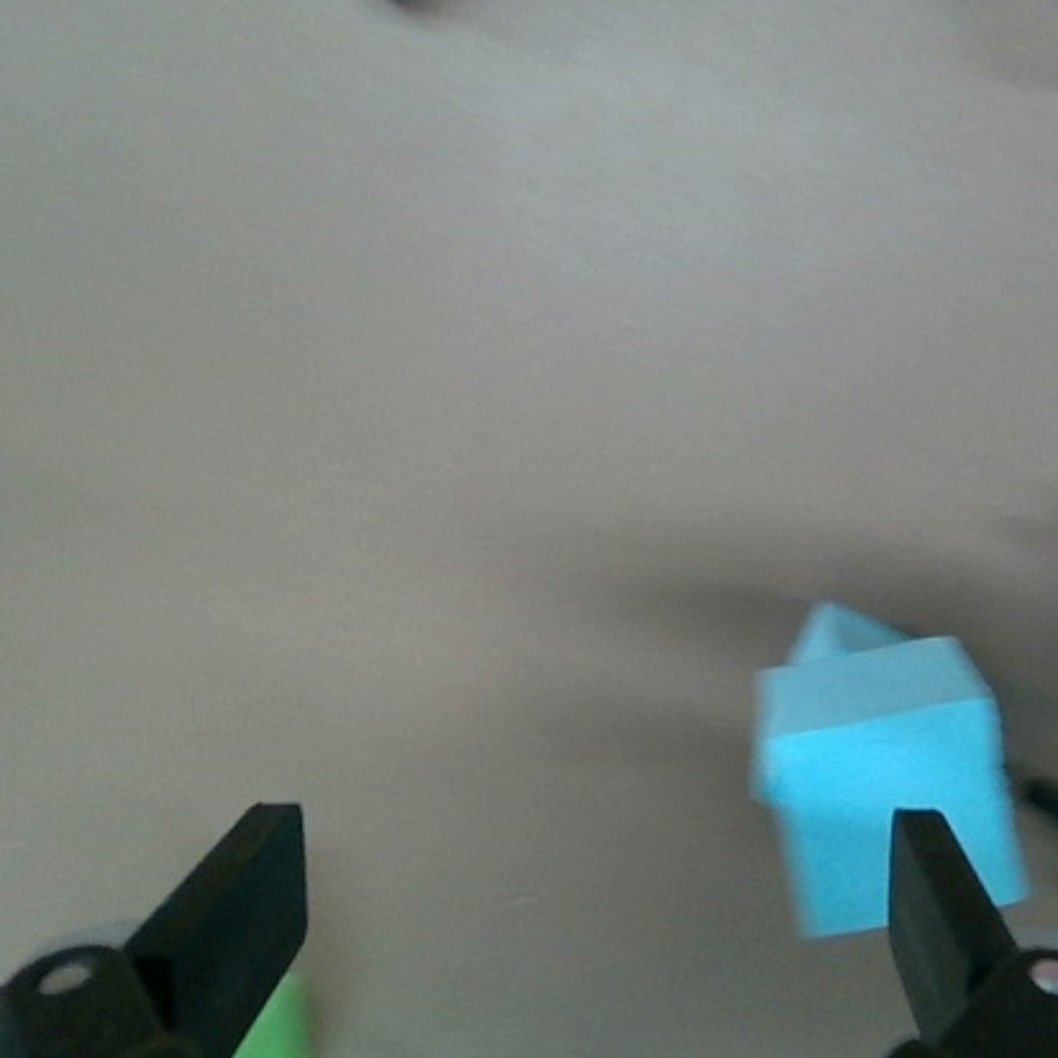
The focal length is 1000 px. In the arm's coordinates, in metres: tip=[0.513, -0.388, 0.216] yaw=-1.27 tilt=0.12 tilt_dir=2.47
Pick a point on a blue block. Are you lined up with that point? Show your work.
Blue block: pixel (874, 726)
Spot straight below the gripper: (694, 524)
Offset right in the image ≈ 0.057 m
Offset up in the image ≈ -0.029 m
Image right, in the arm's axes = (cos(yaw), sin(yaw)) = (cos(-1.27), sin(-1.27)) = (0.296, -0.955)
Image up, in the arm's axes = (-sin(yaw), cos(yaw)) = (0.955, 0.296)
Move = offset right * image right + offset up * image up = 0.057 * (0.296, -0.955) + (-0.029) * (0.955, 0.296) = (-0.011, -0.063) m
New position = tip + move = (0.513, -0.388) + (-0.011, -0.063) = (0.502, -0.451) m
Length of the move = sqrt((-0.011)^2 + (-0.063)^2) = 0.064 m
Lined up (within 0.02 m)? 0.064 >= 0.02, so no
